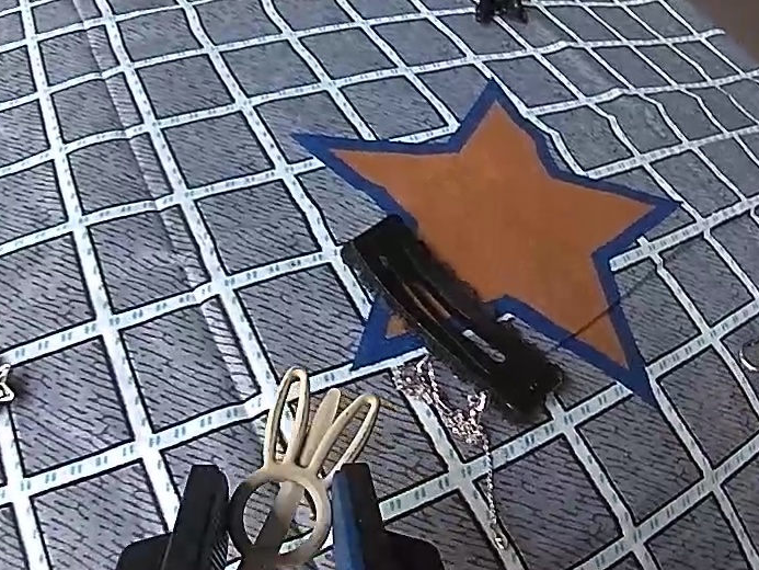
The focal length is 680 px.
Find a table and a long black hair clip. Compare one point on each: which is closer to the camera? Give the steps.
Table: at (163, 88), depth ~ 27.4 cm
Long black hair clip: at (451, 317), depth ~ 20.8 cm
Depths: 20.8 < 27.4
Closer to the camera: long black hair clip
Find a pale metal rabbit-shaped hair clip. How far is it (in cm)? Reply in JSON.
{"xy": [297, 477], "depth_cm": 12.8}
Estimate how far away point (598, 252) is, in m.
0.23
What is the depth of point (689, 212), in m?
0.25
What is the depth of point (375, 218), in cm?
23.7
